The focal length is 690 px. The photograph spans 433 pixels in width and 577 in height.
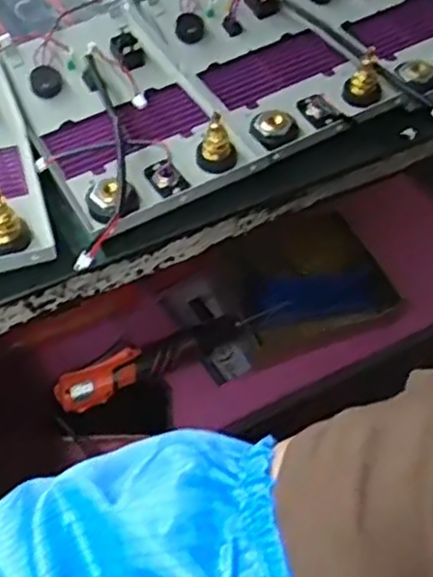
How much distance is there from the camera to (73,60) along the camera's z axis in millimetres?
589

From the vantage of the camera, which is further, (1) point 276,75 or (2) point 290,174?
(1) point 276,75

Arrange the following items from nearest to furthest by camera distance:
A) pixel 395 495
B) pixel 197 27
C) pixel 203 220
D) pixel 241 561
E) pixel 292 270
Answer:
pixel 395 495 → pixel 241 561 → pixel 203 220 → pixel 197 27 → pixel 292 270

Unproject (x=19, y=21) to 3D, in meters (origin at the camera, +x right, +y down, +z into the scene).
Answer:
(-0.186, -0.253, 0.618)

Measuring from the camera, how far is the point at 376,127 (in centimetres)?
57.1

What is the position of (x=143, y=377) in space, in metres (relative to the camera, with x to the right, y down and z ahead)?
(-0.088, 0.104, 0.842)

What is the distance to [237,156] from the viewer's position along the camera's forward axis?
1.784ft

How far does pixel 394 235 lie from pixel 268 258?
32.8 cm

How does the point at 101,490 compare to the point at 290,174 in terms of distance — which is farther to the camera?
the point at 290,174

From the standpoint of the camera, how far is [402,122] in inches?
23.79

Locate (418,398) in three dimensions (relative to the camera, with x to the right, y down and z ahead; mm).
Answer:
(68, 36, 251)

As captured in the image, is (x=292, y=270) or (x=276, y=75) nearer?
(x=276, y=75)

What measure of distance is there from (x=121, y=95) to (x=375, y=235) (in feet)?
2.235

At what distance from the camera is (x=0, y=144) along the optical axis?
54.4 centimetres

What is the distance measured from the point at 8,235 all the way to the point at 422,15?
48.7 centimetres

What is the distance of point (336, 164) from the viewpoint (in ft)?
1.850

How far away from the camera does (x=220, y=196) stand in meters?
0.524

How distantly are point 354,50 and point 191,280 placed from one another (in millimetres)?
437

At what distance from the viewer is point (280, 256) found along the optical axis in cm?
90.4

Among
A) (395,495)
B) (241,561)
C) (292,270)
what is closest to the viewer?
(395,495)

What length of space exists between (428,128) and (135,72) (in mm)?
261

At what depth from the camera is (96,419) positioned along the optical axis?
0.851 m

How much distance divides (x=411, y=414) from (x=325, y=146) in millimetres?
345
